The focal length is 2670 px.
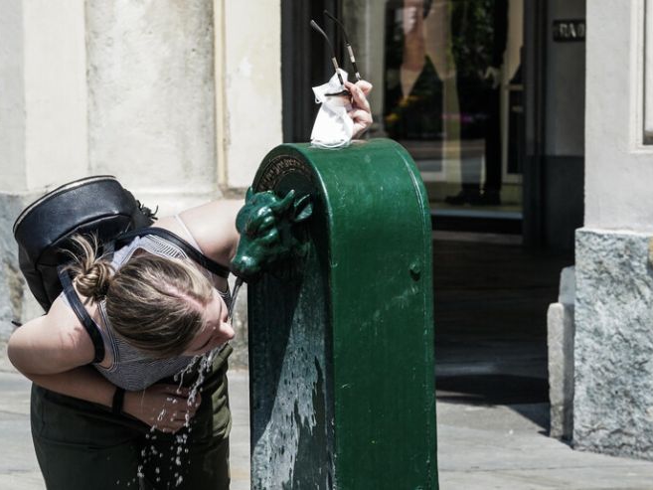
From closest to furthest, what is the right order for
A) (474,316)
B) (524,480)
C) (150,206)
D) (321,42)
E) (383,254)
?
1. (383,254)
2. (524,480)
3. (150,206)
4. (474,316)
5. (321,42)

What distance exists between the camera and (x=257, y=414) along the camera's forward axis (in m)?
6.41

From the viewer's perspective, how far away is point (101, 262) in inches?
236

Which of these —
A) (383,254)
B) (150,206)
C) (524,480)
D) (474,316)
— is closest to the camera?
(383,254)

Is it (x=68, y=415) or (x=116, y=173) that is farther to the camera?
(x=116, y=173)

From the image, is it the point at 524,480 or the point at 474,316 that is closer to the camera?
the point at 524,480

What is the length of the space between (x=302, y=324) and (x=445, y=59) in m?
26.5

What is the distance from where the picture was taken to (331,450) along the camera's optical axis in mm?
5845

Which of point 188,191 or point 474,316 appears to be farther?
point 474,316

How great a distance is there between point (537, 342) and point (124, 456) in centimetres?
987

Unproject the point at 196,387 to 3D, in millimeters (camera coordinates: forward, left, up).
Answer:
(6534, 319, -348)

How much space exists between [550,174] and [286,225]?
18513 mm

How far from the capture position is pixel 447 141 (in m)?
32.3

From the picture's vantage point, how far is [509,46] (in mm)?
29265

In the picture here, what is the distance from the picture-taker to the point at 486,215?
29125mm

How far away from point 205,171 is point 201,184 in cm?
7

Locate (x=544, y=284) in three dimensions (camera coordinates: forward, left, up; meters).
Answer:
(20.89, -1.70, -0.31)

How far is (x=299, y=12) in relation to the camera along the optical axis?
2602cm

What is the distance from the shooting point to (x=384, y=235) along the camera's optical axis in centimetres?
576

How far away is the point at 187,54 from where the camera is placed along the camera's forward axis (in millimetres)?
14152

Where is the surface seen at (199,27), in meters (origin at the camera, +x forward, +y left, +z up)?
(14.16, 0.68, 1.16)

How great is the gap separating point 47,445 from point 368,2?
83.0 ft

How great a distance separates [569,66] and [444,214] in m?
6.49
